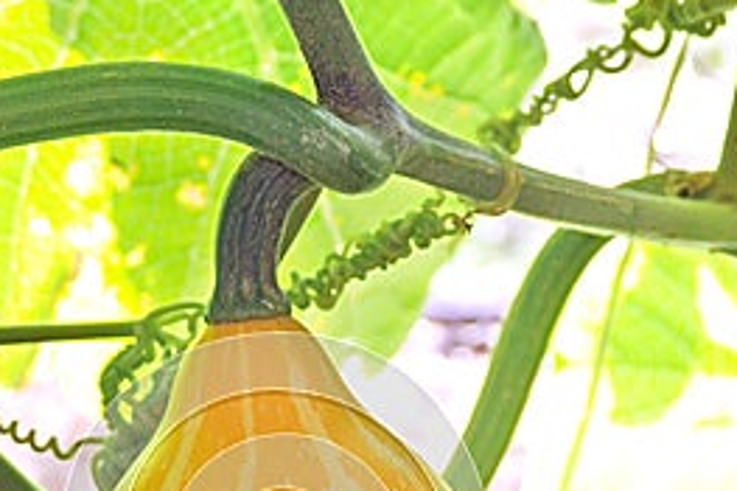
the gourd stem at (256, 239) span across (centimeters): 1.1
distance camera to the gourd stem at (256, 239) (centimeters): 55.3
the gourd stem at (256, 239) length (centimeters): 2.7
